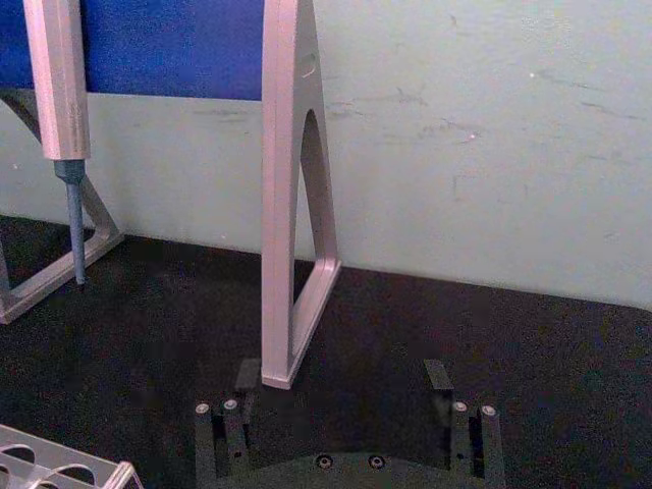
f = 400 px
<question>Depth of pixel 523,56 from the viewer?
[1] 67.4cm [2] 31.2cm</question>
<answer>[2] 31.2cm</answer>
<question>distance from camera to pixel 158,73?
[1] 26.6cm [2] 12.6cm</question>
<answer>[1] 26.6cm</answer>
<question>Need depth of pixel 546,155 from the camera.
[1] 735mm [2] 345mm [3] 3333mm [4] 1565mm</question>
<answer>[2] 345mm</answer>
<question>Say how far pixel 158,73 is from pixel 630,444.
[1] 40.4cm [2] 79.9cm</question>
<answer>[1] 40.4cm</answer>
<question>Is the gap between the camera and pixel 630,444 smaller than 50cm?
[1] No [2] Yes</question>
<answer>[2] Yes</answer>
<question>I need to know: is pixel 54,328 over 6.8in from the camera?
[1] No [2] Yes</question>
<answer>[2] Yes</answer>
